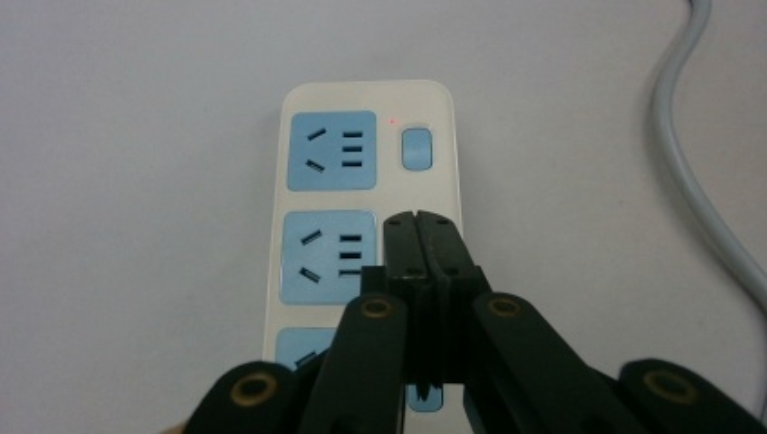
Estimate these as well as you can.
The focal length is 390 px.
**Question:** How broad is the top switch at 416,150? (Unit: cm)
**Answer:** 1.1 cm.

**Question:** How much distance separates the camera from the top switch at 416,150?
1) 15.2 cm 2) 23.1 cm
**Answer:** 1

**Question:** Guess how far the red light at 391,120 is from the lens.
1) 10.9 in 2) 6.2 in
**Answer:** 2

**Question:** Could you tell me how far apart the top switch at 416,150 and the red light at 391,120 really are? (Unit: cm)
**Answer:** 1.7 cm.

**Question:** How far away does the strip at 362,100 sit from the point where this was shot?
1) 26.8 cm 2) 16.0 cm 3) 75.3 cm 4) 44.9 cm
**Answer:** 2

